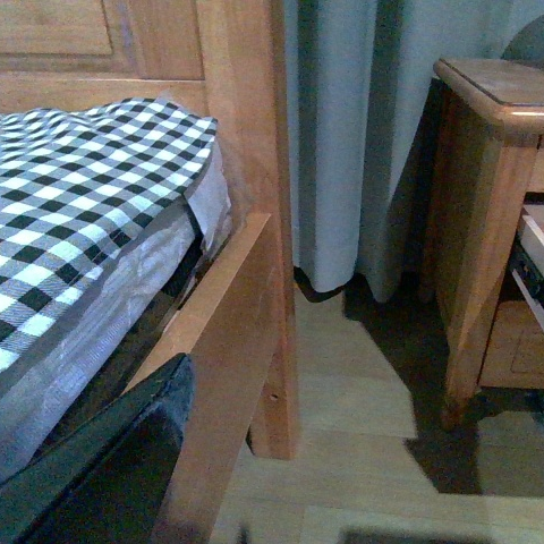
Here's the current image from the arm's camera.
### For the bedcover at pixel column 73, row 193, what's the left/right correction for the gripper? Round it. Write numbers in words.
Six inches to the left.

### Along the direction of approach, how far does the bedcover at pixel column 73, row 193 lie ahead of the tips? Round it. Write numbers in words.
Six inches.

